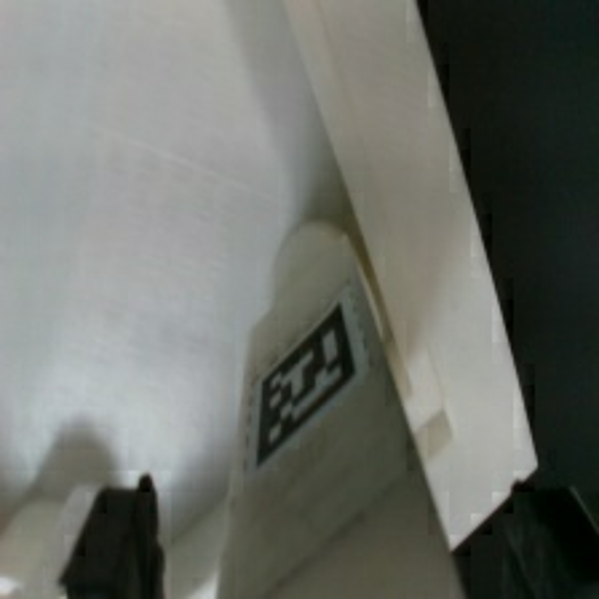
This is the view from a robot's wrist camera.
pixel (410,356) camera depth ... 12.4 centimeters
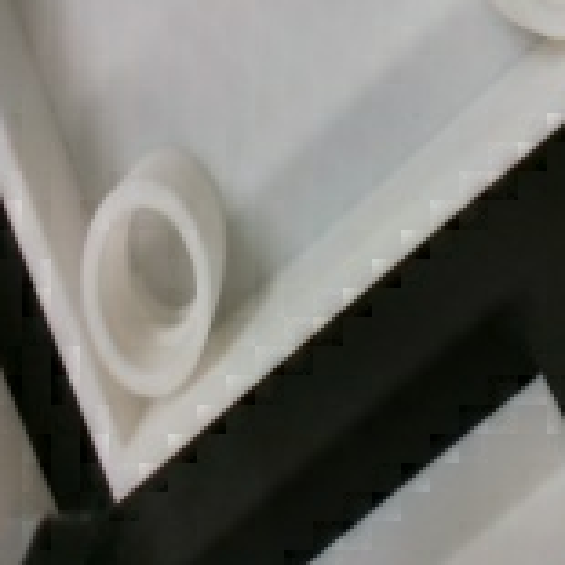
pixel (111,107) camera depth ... 16.4 centimeters
